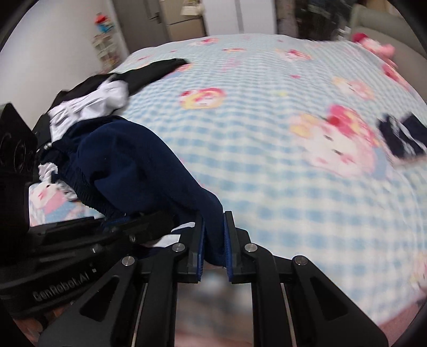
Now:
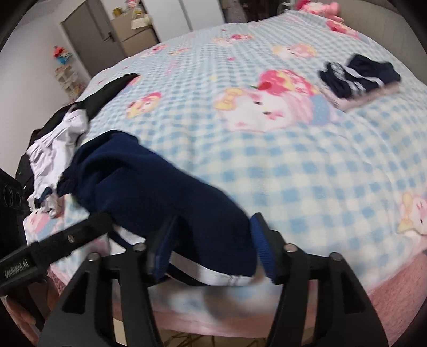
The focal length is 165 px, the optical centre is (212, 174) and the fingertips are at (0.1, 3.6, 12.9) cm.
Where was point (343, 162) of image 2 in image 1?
[393, 220]
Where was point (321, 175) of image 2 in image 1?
[379, 229]
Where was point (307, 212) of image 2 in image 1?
[367, 259]
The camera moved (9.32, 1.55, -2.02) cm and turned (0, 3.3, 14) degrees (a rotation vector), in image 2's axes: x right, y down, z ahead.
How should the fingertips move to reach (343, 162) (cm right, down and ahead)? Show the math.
Match in image 1: (393, 220)
Lens distortion: too large to triangulate
Estimated depth ≈ 14.5 cm
Right of the camera ≈ 15.1 cm
Down from the camera ≈ -1.3 cm
From the fingertips = (right, down, depth) − fingertips = (15.1, -1.3, 14.5) − (0.1, 3.6, 12.9) = (15.0, -4.9, 1.6) cm
Is that point where the fingertips would close? no
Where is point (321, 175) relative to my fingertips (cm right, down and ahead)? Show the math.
Match in image 1: (379, 229)
Lens distortion: too large to triangulate
Estimated depth ≈ 14.5 cm
Right of the camera ≈ 11.4 cm
Down from the camera ≈ 0.1 cm
From the fingertips = (right, down, depth) − fingertips = (11.4, 0.1, 14.5) − (0.1, 3.6, 12.9) = (11.3, -3.5, 1.6) cm
Is that point where the fingertips would close? no
